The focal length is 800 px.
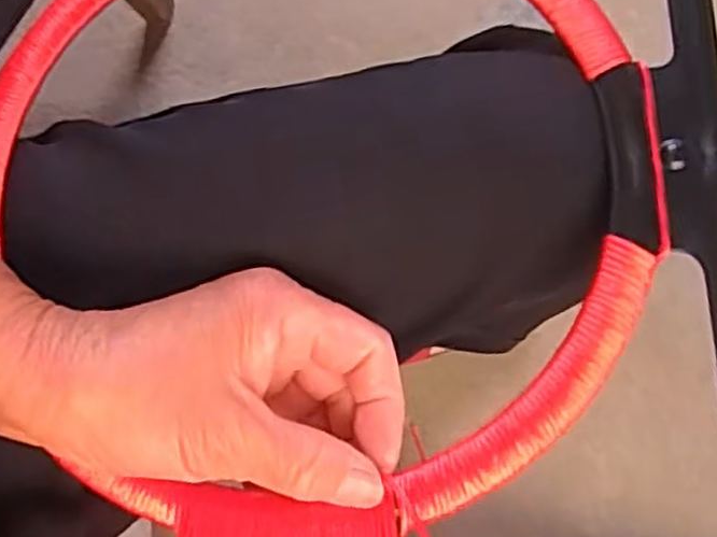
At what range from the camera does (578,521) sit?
796 mm

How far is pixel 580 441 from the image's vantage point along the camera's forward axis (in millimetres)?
820

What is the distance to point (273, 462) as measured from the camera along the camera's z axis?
0.848 ft

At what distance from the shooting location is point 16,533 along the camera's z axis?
32.1cm

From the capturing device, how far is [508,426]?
0.943ft

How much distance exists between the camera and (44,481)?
1.049 feet

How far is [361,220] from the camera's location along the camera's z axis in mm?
302

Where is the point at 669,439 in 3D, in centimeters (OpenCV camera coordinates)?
(31.5, 17.4, 84.0)

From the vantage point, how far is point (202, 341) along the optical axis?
254 millimetres

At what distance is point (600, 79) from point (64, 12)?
0.228 meters

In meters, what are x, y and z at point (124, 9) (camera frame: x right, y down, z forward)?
(-0.264, -0.291, 0.882)

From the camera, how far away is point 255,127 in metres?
0.332

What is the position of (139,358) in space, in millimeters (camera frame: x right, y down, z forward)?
(-69, 28, 248)
